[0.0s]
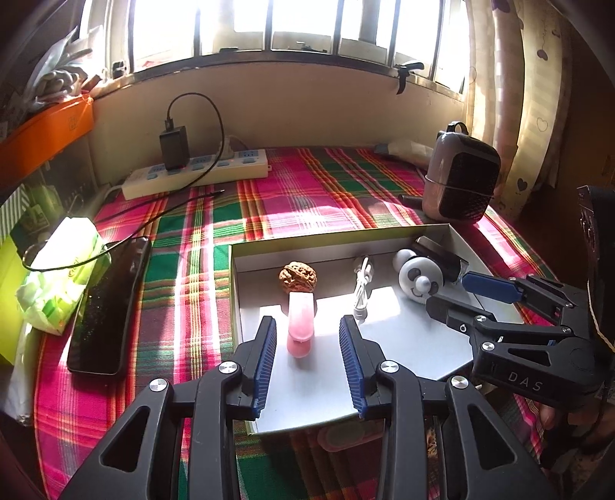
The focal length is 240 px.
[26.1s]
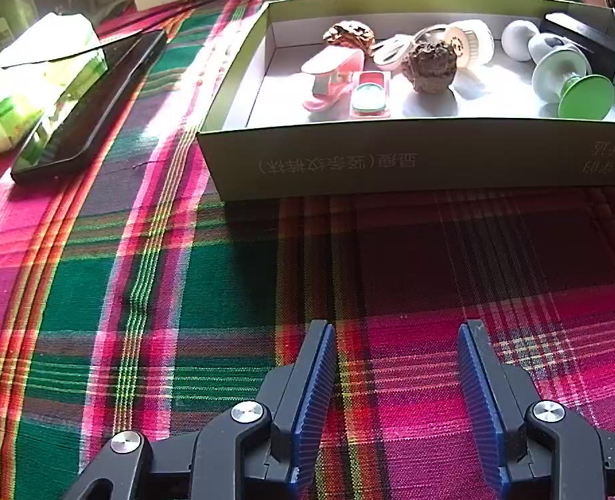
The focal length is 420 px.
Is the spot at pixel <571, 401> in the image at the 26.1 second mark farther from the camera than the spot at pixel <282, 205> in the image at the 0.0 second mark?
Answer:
No.
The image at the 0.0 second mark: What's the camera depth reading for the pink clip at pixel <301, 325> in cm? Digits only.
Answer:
15.3
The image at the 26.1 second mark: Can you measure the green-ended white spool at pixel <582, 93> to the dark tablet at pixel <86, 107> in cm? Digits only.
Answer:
32.3
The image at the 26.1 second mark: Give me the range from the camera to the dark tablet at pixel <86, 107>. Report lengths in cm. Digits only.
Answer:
27.4
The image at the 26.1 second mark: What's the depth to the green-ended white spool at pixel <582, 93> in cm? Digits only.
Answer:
14.9
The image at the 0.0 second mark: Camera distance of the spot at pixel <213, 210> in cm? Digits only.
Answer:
28.4
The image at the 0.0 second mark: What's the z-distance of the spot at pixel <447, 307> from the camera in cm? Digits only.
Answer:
13.8
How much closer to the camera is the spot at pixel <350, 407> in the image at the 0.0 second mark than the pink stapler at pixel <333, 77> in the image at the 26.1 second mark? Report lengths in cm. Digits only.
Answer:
4.9
